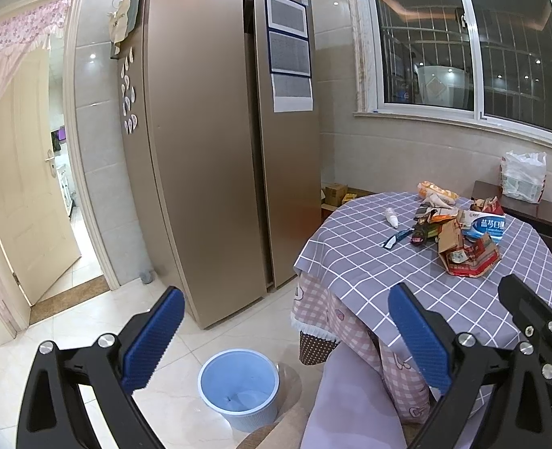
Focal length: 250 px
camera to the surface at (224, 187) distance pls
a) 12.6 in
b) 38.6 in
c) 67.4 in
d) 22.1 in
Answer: b
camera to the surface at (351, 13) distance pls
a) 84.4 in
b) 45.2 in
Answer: b
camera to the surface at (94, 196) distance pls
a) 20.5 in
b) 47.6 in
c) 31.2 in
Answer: b
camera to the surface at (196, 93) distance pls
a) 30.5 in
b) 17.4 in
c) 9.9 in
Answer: a
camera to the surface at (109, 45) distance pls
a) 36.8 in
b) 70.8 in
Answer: a
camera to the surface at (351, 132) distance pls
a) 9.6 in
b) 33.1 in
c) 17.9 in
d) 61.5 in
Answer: d
